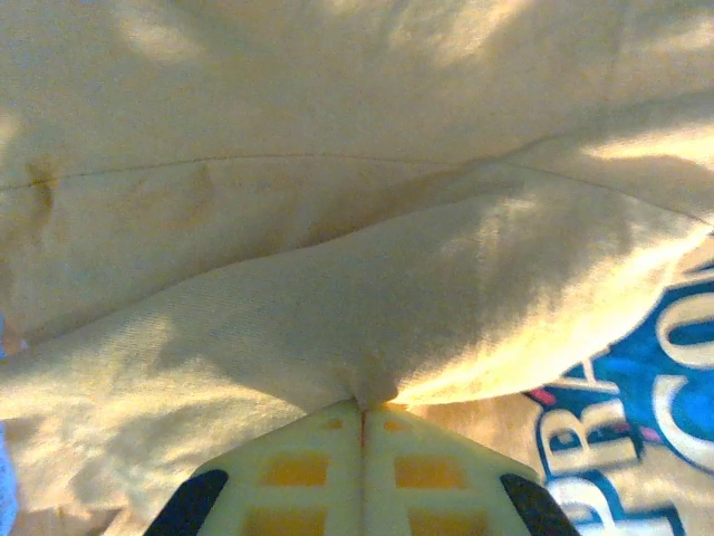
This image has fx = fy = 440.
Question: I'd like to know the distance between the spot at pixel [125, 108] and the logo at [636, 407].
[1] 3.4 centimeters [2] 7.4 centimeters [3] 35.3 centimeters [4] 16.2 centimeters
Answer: 4

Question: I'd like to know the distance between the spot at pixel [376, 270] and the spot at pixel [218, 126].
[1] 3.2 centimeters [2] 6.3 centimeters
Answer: 2

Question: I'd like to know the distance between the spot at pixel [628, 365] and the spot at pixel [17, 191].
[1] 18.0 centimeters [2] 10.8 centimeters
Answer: 1

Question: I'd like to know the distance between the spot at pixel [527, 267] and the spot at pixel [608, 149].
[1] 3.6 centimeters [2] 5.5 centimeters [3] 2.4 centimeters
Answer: 1

